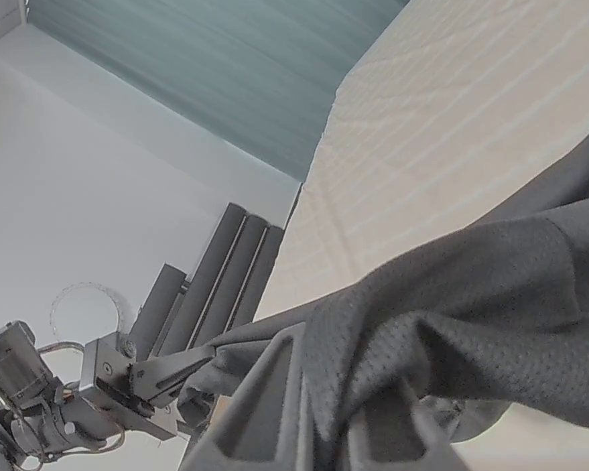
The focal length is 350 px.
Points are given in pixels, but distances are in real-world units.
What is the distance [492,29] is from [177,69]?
7.482 feet

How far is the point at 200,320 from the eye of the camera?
7.474ft

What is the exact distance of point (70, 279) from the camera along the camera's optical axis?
2205 millimetres

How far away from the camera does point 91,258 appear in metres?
2.294

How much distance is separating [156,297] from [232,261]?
1.904 ft

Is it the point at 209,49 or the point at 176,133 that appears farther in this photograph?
the point at 176,133

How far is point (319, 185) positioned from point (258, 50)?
1314mm

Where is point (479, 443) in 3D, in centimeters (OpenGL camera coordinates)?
(16.3, -19.9, -28.4)

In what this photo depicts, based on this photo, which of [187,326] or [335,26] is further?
[187,326]

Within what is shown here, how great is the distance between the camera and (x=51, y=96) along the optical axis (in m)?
2.230

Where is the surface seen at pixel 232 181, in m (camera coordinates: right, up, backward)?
(-0.490, 0.407, -2.685)

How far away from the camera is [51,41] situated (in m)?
2.274

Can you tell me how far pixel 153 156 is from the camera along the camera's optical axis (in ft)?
8.108

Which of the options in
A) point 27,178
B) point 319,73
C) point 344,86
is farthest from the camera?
point 27,178

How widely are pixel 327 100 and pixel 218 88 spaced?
804 millimetres

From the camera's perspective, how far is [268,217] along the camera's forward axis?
2740mm

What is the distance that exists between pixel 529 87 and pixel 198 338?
223.3cm

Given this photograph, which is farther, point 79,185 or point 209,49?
point 79,185

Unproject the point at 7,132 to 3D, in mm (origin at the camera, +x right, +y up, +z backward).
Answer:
(-2254, 659, -2169)

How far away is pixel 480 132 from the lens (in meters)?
0.459

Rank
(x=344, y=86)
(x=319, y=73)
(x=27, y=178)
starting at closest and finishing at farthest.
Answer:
(x=344, y=86) < (x=319, y=73) < (x=27, y=178)

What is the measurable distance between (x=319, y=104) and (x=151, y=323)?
70.37 inches

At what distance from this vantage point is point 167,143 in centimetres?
253.5
